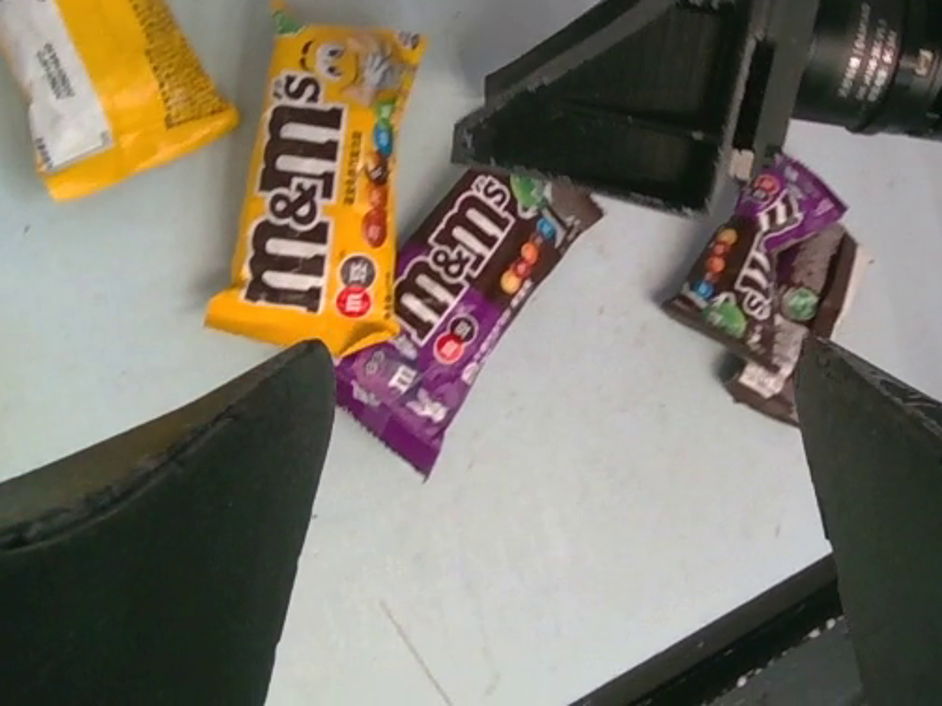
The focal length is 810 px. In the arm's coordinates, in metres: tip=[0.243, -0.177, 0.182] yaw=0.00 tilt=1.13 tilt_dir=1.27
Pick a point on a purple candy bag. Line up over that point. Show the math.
Purple candy bag: pixel (483, 253)
Spot straight below the gripper: (312, 374)
Offset right in the picture ~ 0.060 m
Offset up in the picture ~ 0.048 m
Picture right, in the arm's axes = (cos(yaw), sin(yaw)) = (cos(0.00), sin(0.00)) = (1.000, 0.000)
Picture up, in the arm's axes = (-sin(yaw), cos(yaw)) = (0.000, 1.000)
Move = offset right * picture right + offset up * picture up = 0.060 * (1.000, 0.000) + 0.048 * (0.000, 1.000) = (0.060, 0.048) m
Goal = tip + move = (0.243, -0.177) + (0.060, 0.048) = (0.303, -0.129) m
Distance to move = sqrt(0.060**2 + 0.048**2) = 0.077 m
Lined up before the move (within 0.02 m)? 0.077 >= 0.02, so no
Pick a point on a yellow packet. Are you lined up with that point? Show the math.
Yellow packet: pixel (129, 109)
Spot straight below the gripper: (312, 374)
Offset right in the picture ~ -0.068 m
Offset up in the picture ~ 0.083 m
Picture right, in the arm's axes = (cos(yaw), sin(yaw)) = (cos(0.00), sin(0.00)) = (1.000, 0.000)
Picture up, in the arm's axes = (-sin(yaw), cos(yaw)) = (0.000, 1.000)
Move = offset right * picture right + offset up * picture up = -0.068 * (1.000, 0.000) + 0.083 * (0.000, 1.000) = (-0.068, 0.083) m
Goal = tip + move = (0.243, -0.177) + (-0.068, 0.083) = (0.175, -0.094) m
Distance to move = sqrt((-0.068)**2 + 0.083**2) = 0.107 m
Lined up (within 0.02 m)? 0.107 >= 0.02, so no
